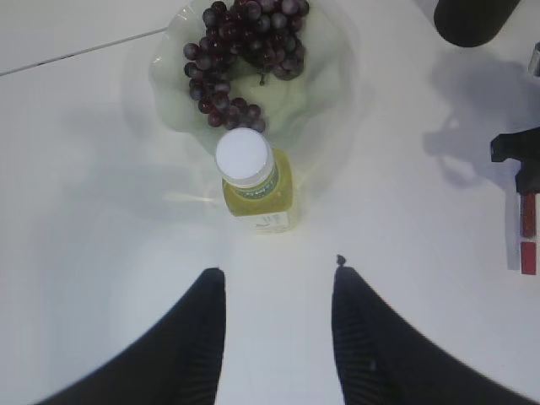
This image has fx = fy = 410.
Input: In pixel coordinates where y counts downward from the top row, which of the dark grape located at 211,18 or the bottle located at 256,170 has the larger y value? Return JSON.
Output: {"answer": "the bottle"}
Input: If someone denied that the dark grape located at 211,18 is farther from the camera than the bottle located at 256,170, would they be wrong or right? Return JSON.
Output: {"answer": "wrong"}
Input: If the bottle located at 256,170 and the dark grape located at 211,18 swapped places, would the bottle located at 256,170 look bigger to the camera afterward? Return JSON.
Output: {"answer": "no"}
